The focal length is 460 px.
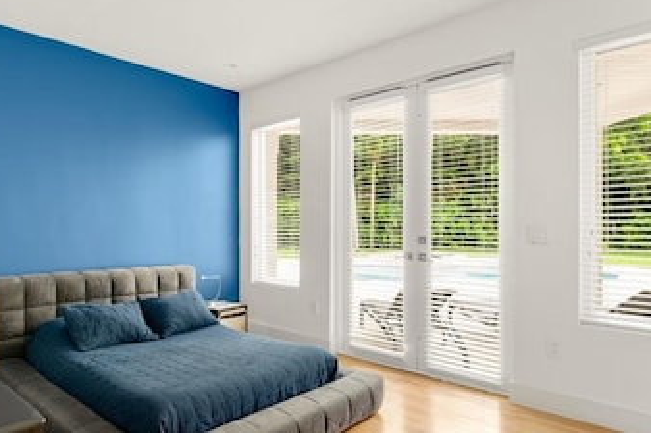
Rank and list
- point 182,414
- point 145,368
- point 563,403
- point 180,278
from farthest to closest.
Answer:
point 180,278
point 563,403
point 145,368
point 182,414

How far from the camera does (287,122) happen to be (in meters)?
4.90

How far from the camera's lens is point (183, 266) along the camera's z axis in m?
4.45

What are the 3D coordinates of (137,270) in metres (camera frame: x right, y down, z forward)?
(-1.71, 0.49, 4.02)

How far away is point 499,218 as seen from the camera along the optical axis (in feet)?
11.4

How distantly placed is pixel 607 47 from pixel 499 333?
2.02m

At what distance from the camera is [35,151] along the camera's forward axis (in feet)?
11.6

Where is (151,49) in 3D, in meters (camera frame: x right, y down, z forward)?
(-1.54, -1.45, 3.93)

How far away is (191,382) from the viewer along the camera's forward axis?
241cm

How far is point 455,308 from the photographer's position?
12.3 feet

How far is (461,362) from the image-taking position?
371cm

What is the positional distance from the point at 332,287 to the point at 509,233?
170 centimetres

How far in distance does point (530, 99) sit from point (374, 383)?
7.17ft

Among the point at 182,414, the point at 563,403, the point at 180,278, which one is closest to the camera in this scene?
the point at 182,414

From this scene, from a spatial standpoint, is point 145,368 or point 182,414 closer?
point 182,414

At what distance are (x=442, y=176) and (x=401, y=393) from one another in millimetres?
1727

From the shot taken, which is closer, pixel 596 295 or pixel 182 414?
pixel 182 414

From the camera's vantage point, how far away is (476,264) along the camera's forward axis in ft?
11.9

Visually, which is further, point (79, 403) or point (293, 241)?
point (293, 241)

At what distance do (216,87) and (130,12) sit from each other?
5.98 ft

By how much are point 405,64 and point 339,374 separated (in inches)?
100

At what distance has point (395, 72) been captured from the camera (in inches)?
159

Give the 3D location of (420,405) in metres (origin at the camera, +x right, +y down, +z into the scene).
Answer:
(0.65, 1.32, 3.28)
